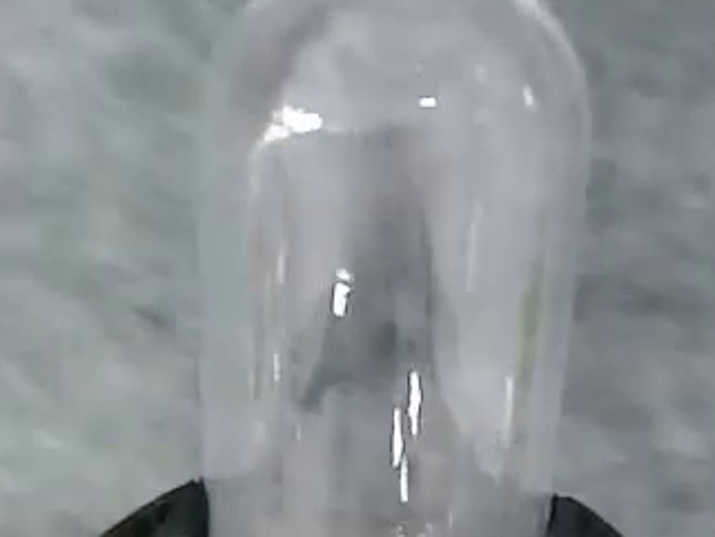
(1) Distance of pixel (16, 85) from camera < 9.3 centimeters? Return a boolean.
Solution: false
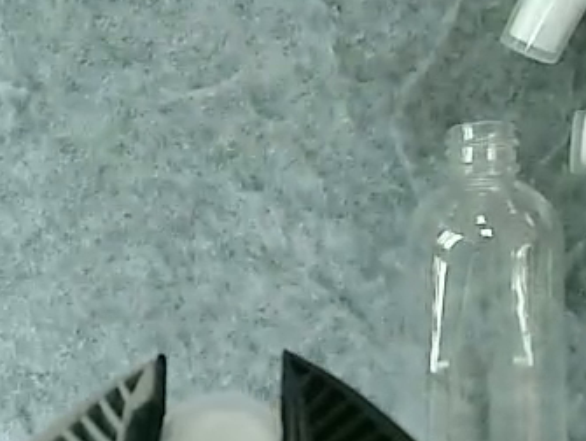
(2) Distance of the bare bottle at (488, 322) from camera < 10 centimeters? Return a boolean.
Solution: false
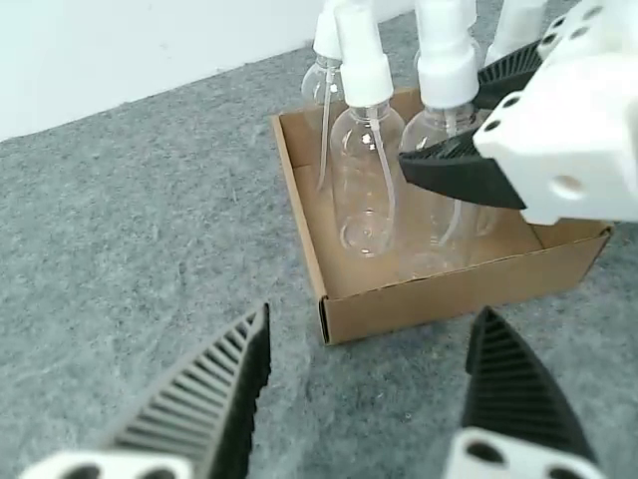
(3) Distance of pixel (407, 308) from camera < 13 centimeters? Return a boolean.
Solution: false
